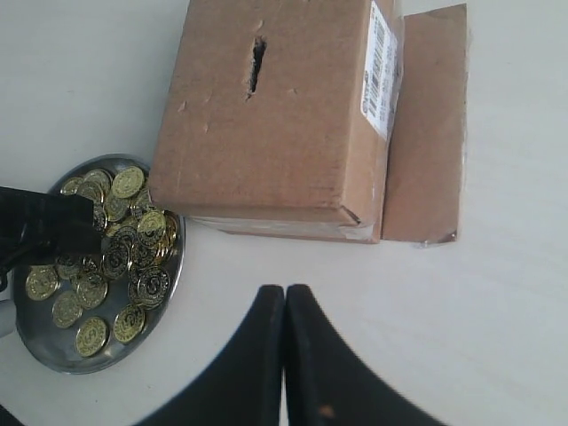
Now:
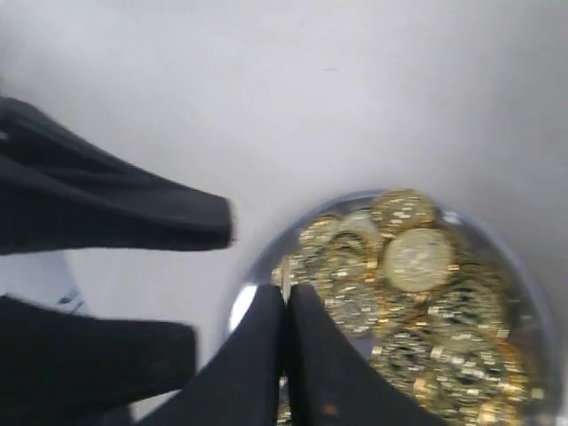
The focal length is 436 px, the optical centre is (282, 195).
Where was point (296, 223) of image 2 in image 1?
[56, 185]
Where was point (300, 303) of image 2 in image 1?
on the gripper
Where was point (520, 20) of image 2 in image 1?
[170, 60]
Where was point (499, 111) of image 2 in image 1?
[162, 106]
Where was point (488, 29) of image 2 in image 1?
[157, 65]
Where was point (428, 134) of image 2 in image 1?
[131, 122]
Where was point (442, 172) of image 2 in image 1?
[138, 141]
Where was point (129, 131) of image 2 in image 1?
out of view
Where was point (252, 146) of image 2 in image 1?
[26, 146]
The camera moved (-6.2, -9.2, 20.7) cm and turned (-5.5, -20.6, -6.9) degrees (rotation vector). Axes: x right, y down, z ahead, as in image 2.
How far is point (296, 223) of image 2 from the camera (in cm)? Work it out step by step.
In image 1: (56, 185)
Lens distortion: small
Corrected for the turn = (56, 185) rotated by (5.5, 20.6, 6.9) degrees = (234, 130)
Parallax in y = 130 − 223 = -93 px
Pixels from centre = 130 − 195 = -65 px
Depth = (focal length × move down − pixels from centre × move ahead) ÷ parallax = (436 × (-9.2) − (-65) × 20.7) ÷ (-93) = (-4011.2 − (-1345.5)) ÷ (-93) = -2665.7 ÷ (-93) = 28.7 cm
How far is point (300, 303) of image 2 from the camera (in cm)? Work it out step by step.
In image 1: it moves with the camera, so can't triangulate
Depth ≈ 10.3 cm
